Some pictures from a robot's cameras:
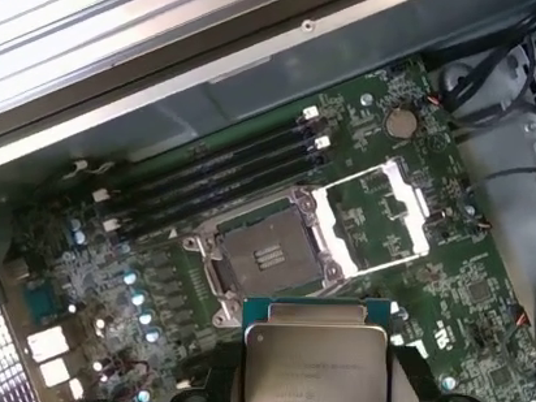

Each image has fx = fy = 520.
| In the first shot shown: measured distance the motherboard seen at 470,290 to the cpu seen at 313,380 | 22.2 centimeters |
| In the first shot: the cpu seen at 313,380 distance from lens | 15.2 centimeters |
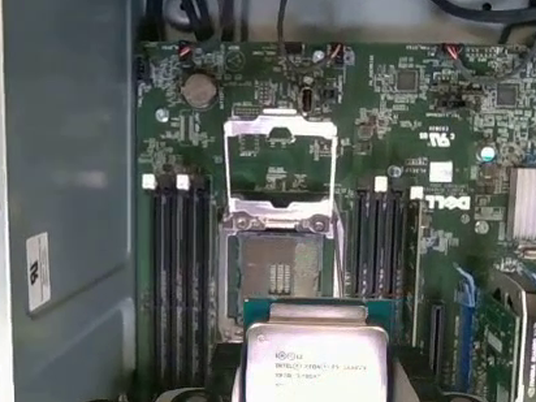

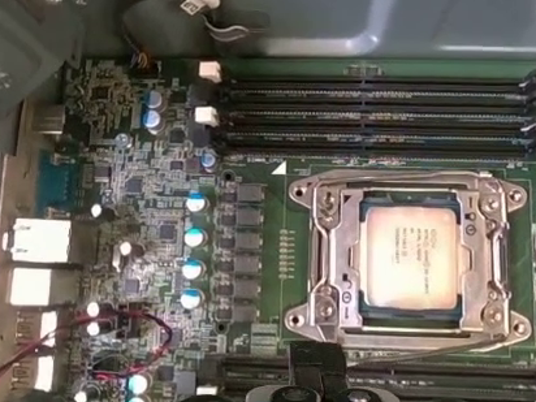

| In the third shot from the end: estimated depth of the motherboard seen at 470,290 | 33.9 centimeters |
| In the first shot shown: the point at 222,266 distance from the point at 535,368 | 22.0 centimeters |
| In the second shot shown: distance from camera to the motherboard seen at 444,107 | 29.8 centimeters |
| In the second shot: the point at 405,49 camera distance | 30.0 centimeters |
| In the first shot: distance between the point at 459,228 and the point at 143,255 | 21.3 centimeters |
